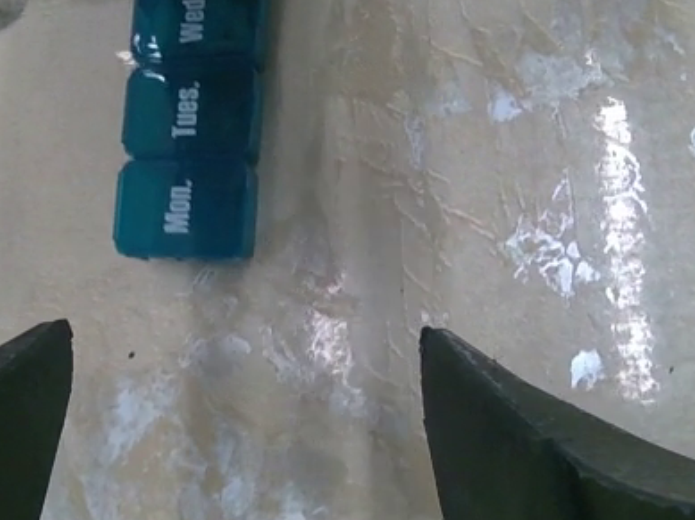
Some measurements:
How far would the fingers have to move in a straight line to touch the narrow teal-blue plastic pill organiser @ (x=193, y=95)? [m] No need to be exact.
Around 0.08 meters.
